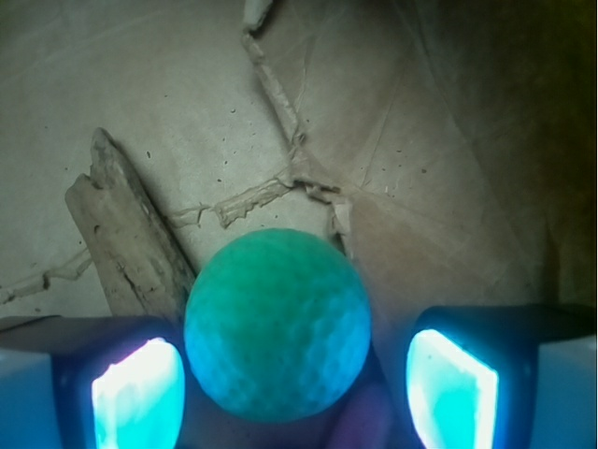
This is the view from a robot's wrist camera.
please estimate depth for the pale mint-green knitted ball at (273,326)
5.3 centimetres.
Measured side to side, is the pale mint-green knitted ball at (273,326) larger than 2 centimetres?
Yes.
